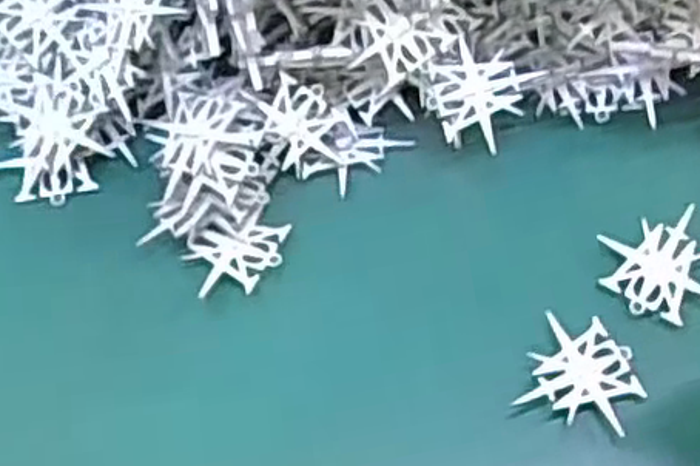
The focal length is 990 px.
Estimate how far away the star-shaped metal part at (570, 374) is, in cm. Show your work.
Opposite edges: (527, 353), (646, 392)
Actual size ≈ 3.9 cm
Size in the image = √((646 - 527)² + (392 - 353)²) = 125 px
Depth = focal length × actual size / size in the image = 990 × 3.9 / 125 = 30.9 cm
